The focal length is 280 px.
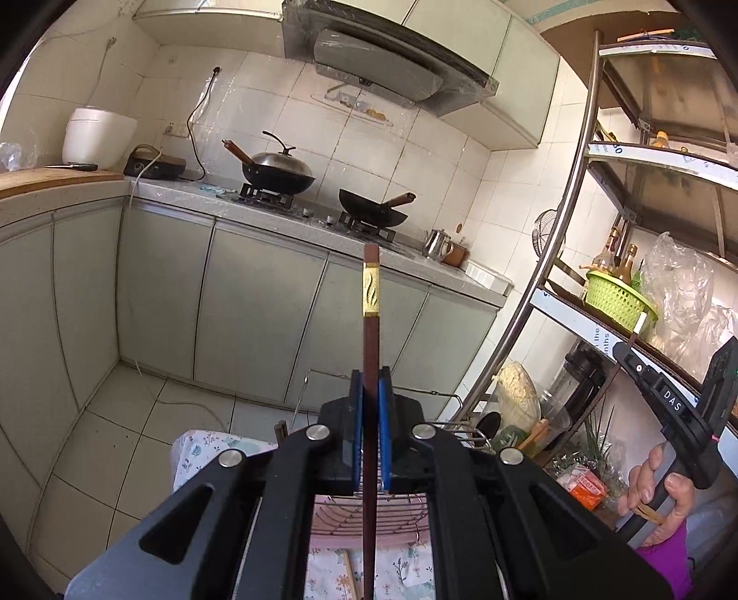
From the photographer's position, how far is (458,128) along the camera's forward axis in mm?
1291

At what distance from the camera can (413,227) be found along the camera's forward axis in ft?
4.883

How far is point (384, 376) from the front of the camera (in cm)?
10.9

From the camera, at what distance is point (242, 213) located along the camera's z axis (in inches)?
30.01

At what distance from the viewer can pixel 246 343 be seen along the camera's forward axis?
0.937 m

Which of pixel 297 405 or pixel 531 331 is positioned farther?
pixel 297 405

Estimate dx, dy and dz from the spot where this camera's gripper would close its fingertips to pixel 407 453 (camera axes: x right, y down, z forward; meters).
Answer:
(0.011, 0.008, -0.057)

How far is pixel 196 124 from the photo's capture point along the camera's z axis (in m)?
1.002

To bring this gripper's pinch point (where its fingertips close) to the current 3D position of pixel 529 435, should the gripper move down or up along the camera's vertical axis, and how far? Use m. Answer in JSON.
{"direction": "down", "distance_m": 0.281}

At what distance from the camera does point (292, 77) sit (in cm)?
103.1

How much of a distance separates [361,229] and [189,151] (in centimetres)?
97.0

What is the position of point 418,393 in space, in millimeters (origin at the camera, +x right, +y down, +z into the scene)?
(216, 400, 1209)

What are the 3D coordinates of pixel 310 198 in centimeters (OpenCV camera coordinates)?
(-29.4, -51.4, 130.9)

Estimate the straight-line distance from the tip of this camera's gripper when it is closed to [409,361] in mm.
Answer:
1037

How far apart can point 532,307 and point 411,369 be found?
2.181ft

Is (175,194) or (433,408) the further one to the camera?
(433,408)

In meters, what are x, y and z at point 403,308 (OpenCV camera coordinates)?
(0.121, 0.018, 1.028)

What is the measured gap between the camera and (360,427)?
0.273 feet

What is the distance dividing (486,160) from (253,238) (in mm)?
1374

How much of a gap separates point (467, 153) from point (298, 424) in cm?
162.0

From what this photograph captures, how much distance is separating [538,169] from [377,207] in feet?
2.633

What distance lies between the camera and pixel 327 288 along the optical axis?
93.1 centimetres

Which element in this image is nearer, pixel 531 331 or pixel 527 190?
pixel 531 331

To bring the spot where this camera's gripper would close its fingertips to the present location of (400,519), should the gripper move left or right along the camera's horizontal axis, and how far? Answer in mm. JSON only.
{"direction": "right", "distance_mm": 45}

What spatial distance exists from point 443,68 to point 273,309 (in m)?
1.115

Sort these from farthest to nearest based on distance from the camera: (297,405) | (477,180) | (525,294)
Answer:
(477,180), (297,405), (525,294)

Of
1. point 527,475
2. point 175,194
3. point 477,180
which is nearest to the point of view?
point 527,475
